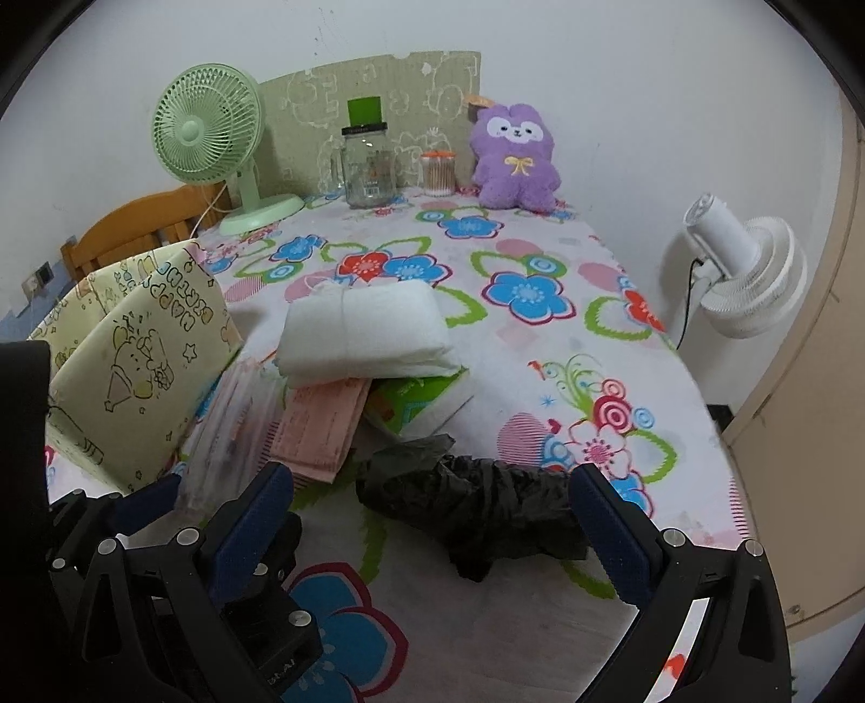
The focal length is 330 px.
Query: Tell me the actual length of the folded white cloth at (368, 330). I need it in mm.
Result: I'd put the folded white cloth at (368, 330) at 86 millimetres.
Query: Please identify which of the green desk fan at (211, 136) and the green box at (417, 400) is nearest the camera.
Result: The green box, I think.
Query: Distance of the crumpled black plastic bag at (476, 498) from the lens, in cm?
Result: Approximately 11.4 centimetres.
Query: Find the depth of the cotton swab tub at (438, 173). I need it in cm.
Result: Roughly 49.0 centimetres from the viewpoint.
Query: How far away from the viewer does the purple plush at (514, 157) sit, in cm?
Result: The depth is 41.5 centimetres.
